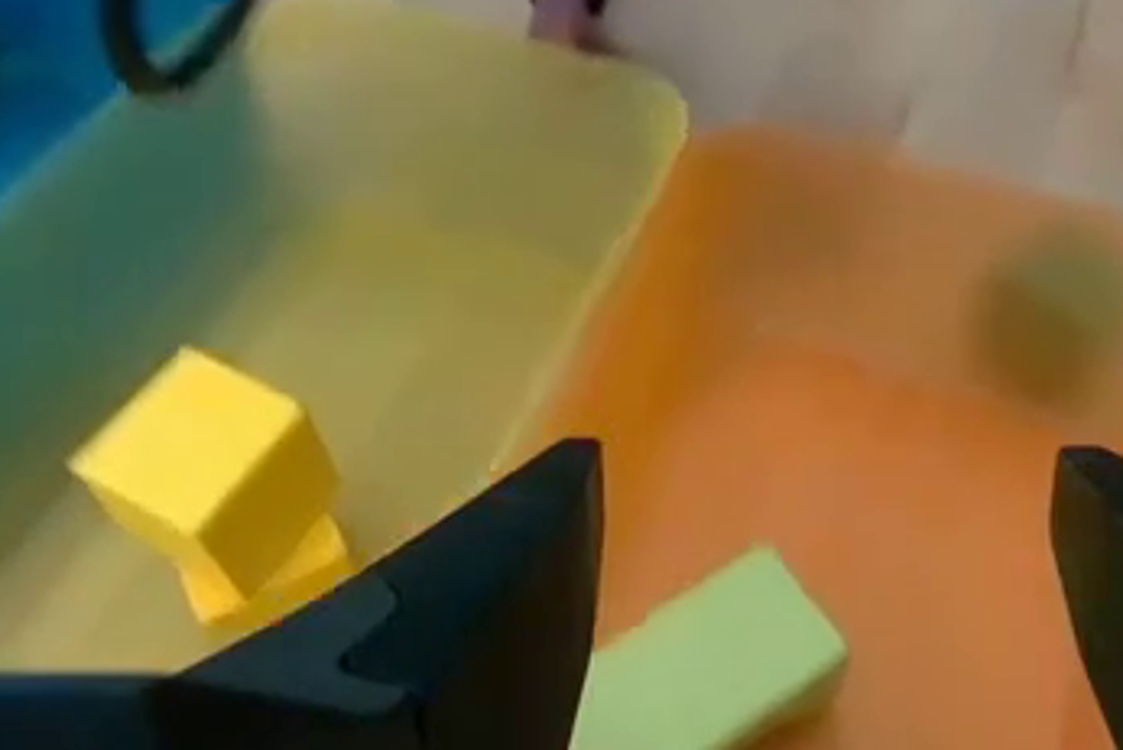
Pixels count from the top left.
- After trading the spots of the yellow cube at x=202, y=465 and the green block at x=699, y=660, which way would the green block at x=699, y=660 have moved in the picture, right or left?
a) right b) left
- b) left
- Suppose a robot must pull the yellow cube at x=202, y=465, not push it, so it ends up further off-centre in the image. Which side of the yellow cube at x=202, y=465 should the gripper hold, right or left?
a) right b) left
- b) left
